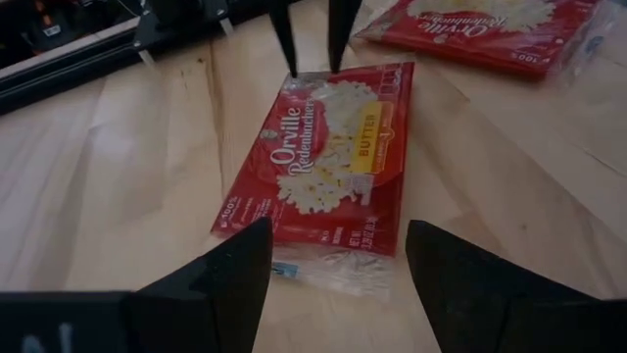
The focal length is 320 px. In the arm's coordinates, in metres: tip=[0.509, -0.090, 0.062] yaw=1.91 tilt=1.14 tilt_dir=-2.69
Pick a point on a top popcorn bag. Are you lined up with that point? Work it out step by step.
Top popcorn bag: pixel (512, 35)
Spot straight below the gripper: (368, 303)
Gap right in the image ≈ 0.131 m
Gap up in the image ≈ 0.173 m
Image right, in the arm's axes = (cos(yaw), sin(yaw)) = (cos(1.91), sin(1.91)) = (-0.333, 0.943)
Image up, in the arm's axes = (-sin(yaw), cos(yaw)) = (-0.943, -0.333)
Move = gap right · image right + gap up · image up = 0.131 · (-0.333, 0.943) + 0.173 · (-0.943, -0.333) = (-0.207, 0.066) m
New position = tip + move = (0.509, -0.090) + (-0.207, 0.066) = (0.302, -0.024) m
Distance to move = √((-0.207)² + 0.066²) = 0.217 m
Lined up (within 0.02 m)? 0.217 ≥ 0.02, so no
